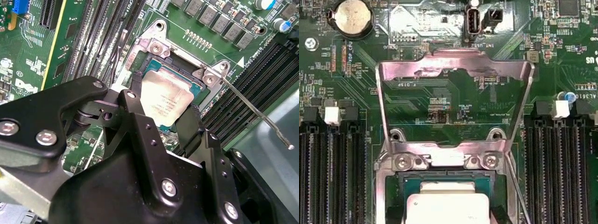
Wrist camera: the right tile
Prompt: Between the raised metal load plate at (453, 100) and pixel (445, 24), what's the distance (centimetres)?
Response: About 4.3 cm, straight-line.

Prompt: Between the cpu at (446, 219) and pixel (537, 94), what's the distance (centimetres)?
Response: About 8.3 cm, straight-line.

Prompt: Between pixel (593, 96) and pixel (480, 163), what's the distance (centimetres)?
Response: About 7.6 cm, straight-line.

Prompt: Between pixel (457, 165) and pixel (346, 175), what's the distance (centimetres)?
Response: About 5.9 cm, straight-line.

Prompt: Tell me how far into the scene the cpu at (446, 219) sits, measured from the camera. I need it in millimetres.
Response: Its depth is about 145 mm.

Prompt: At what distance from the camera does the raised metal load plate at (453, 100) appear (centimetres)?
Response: 16.5 cm, roughly.

